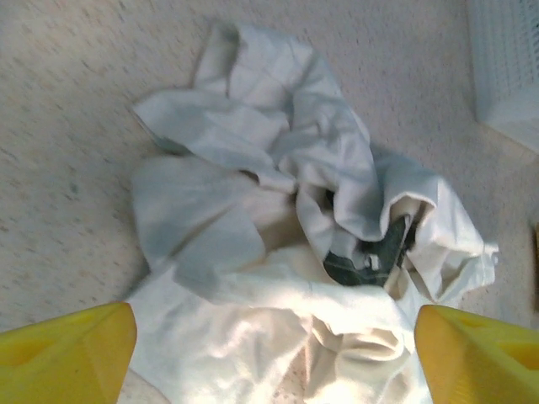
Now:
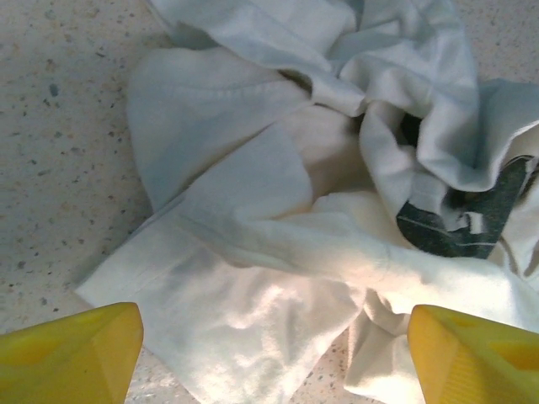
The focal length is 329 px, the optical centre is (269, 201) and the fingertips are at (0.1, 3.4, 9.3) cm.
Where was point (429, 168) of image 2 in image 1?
[343, 226]
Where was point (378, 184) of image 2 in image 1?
[310, 240]
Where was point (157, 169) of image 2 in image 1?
[154, 241]
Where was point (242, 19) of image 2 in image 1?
[209, 135]
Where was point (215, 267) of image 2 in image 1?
[198, 310]
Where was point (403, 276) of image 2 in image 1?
[322, 300]
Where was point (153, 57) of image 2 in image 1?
[149, 163]
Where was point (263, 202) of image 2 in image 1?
[231, 259]
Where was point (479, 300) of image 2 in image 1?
[377, 315]
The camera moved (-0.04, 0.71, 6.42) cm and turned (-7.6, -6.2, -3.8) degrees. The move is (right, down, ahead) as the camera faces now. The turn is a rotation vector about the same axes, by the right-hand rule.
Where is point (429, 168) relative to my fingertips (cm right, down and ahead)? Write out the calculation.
Same point in image 1: (343, 226)
Lens distortion: small
Without the rotation = (343, 226) rotated by (7.6, 6.2, 3.8) degrees = (381, 189)
Shift in x = 381 − 429 = -48 px
Pixels from centre = 381 − 269 = 112 px
Depth = (focal length × move right − pixels from centre × move ahead) ÷ shift = (329 × (-0.04) − 112 × 6.42) ÷ (-48) = (-13.16 − 719.04) ÷ (-48) = -732.2 ÷ (-48) = 15.3 cm
Right of the camera = (x − centre x) × depth ÷ focal length = (429 − 269) × 15.3 ÷ 329 = 7.4 cm
Down from the camera = (y − centre y) × depth ÷ focal length = (168 − 201) × 15.3 ÷ 329 = -1.5 cm
From the fingertips = (right, down, depth) − fingertips = (7.4, -1.5, 15.3) − (0.1, 3.4, 9.3) = (7.3, -4.9, 6.0) cm
Between the fingers? no
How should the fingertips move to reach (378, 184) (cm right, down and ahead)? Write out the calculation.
Same point in image 1: (310, 240)
Lens distortion: small
Without the rotation = (310, 240) rotated by (7.6, 6.2, 3.8) degrees = (345, 200)
Shift in x = 345 − 378 = -33 px
Pixels from centre = 345 − 269 = 76 px
Depth = (focal length × move right − pixels from centre × move ahead) ÷ shift = (329 × (-0.04) − 76 × 6.42) ÷ (-33) = (-13.16 − 487.92) ÷ (-33) = -501.08 ÷ (-33) = 15.2 cm
Right of the camera = (x − centre x) × depth ÷ focal length = (378 − 269) × 15.2 ÷ 329 = 5.0 cm
Down from the camera = (y − centre y) × depth ÷ focal length = (184 − 201) × 15.2 ÷ 329 = -0.8 cm
From the fingertips = (right, down, depth) − fingertips = (5.0, -0.8, 15.2) − (0.1, 3.4, 9.3) = (4.9, -4.2, 5.9) cm
Between the fingers? no
